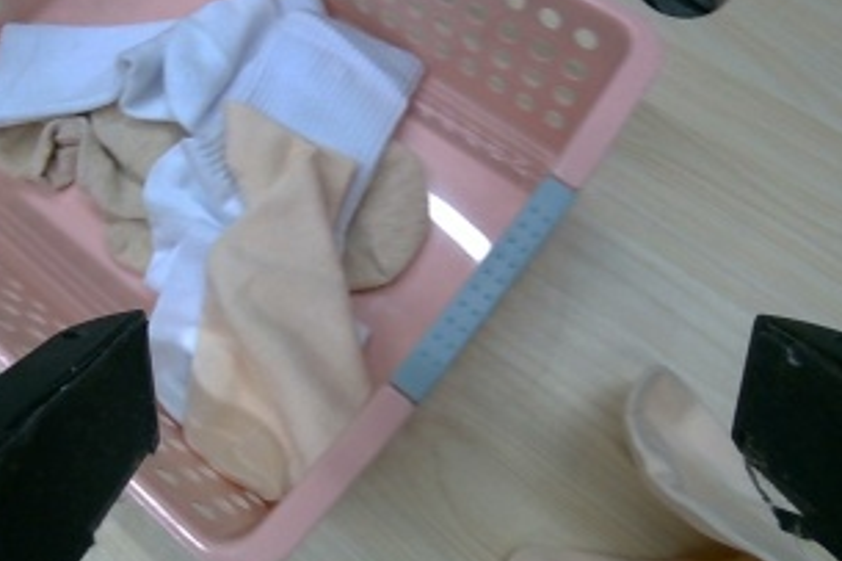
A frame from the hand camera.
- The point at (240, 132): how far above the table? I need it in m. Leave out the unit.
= 0.045
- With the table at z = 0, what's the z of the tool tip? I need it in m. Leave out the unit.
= 0.137
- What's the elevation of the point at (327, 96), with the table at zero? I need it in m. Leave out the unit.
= 0.024
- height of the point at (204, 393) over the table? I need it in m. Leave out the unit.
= 0.023
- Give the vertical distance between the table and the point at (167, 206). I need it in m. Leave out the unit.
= 0.027
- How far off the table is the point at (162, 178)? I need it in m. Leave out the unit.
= 0.030
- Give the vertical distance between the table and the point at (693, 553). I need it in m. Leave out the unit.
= 0.000
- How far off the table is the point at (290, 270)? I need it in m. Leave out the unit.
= 0.036
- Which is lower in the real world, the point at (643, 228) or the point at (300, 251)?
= point at (643, 228)
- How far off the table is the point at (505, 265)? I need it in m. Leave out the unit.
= 0.083
